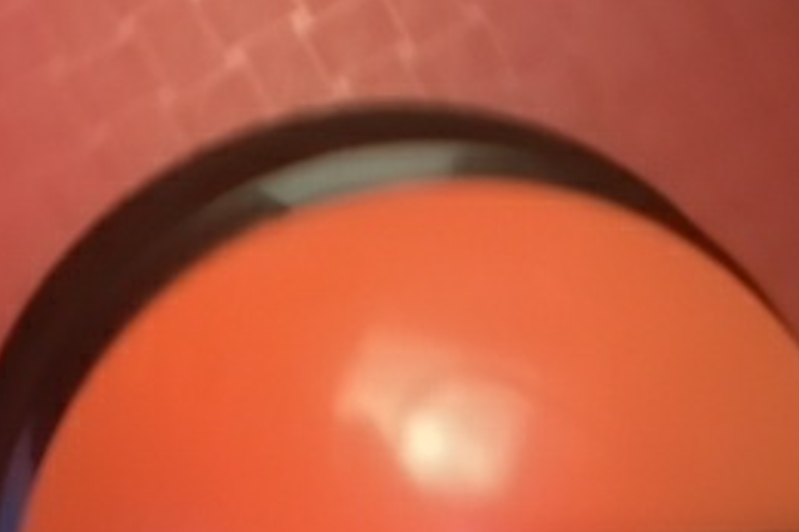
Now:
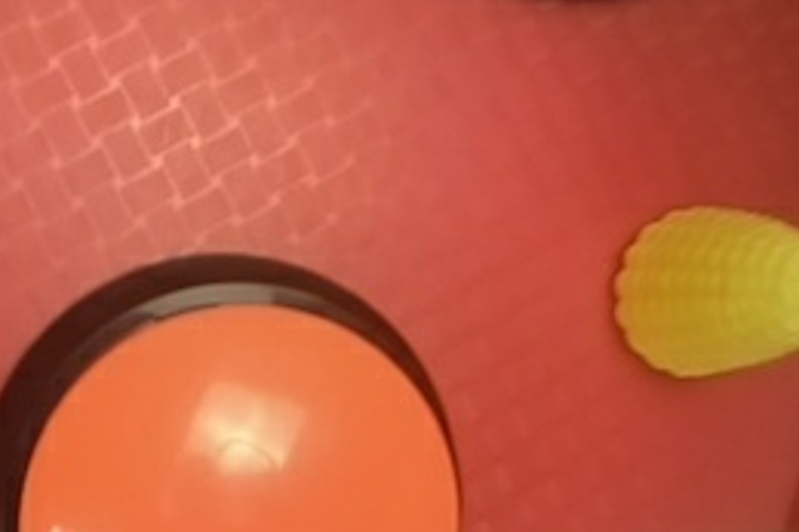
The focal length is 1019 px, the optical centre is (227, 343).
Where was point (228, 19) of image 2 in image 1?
out of view
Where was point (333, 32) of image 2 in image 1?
out of view
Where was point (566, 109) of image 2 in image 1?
out of view
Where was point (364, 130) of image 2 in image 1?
out of view
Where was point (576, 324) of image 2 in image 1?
out of view
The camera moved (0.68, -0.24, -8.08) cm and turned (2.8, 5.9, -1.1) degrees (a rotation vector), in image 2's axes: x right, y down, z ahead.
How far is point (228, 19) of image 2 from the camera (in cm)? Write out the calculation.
Same point in image 1: out of view, so can't triangulate
Estimated depth: about 19.1 cm
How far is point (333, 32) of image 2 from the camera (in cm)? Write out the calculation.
Same point in image 1: out of view, so can't triangulate
Estimated depth: about 19.4 cm
